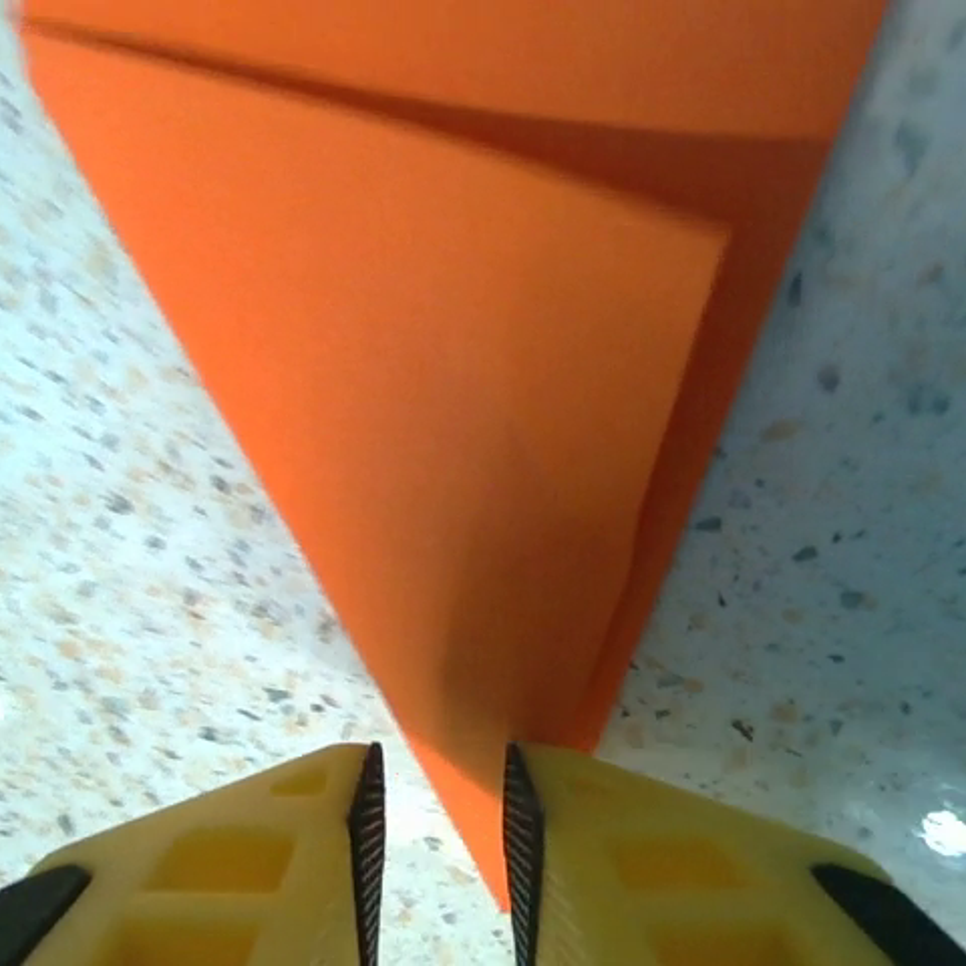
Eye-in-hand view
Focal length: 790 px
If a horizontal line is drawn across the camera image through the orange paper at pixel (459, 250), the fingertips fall below it.
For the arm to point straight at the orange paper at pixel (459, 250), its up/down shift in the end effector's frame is 6 cm up.
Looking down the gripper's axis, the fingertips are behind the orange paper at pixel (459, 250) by 2 cm.
